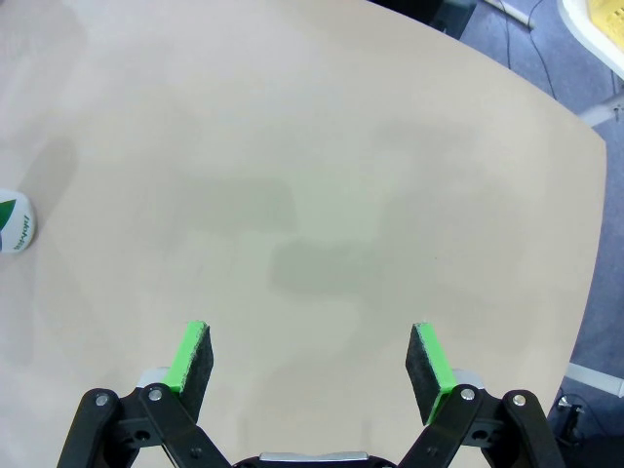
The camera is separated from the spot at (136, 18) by 0.256 metres.
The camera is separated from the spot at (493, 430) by 0.082 metres.
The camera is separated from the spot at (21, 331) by 0.229 metres.
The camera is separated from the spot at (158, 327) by 0.243 metres.
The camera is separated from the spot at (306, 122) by 0.263 metres.
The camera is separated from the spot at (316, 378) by 0.251 metres.
